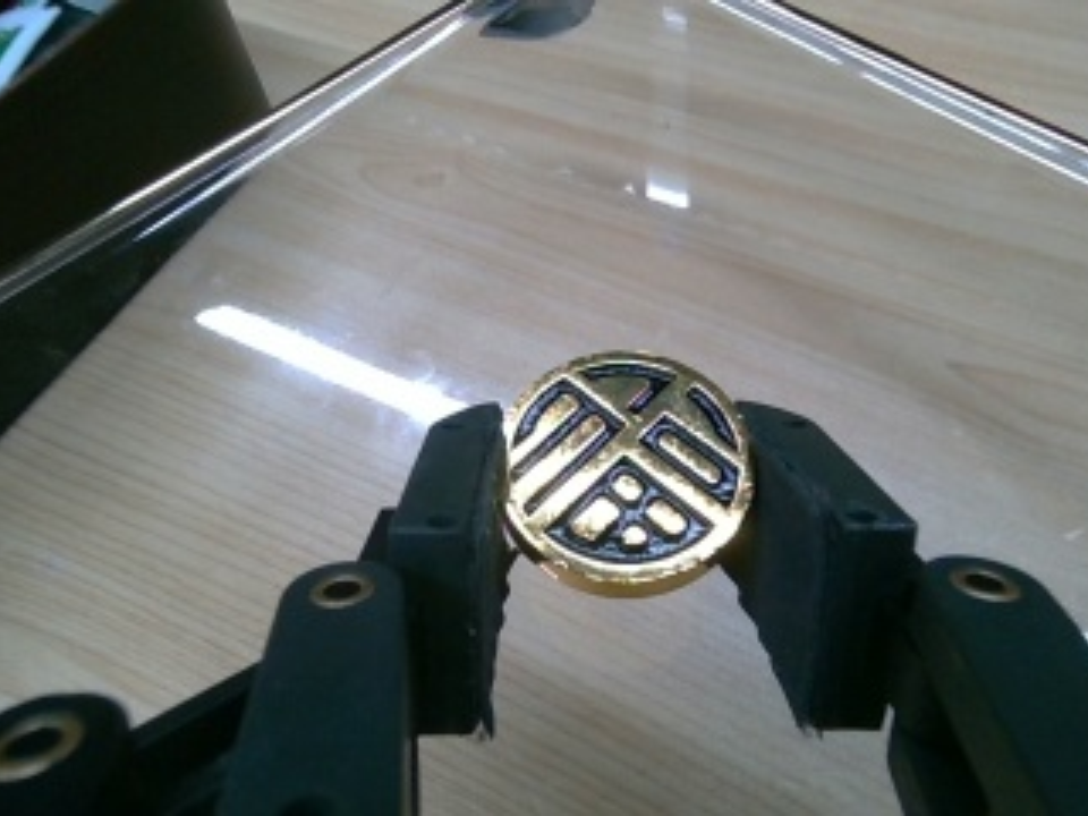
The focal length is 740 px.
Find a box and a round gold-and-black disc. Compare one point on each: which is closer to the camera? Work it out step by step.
Box: pixel (18, 188), depth: about 17.0 cm
Round gold-and-black disc: pixel (627, 470), depth: about 9.0 cm
Compare the depths: 9.0 < 17.0
Closer: round gold-and-black disc
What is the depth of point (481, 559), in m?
0.074
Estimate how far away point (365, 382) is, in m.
0.194
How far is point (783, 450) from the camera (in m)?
0.085
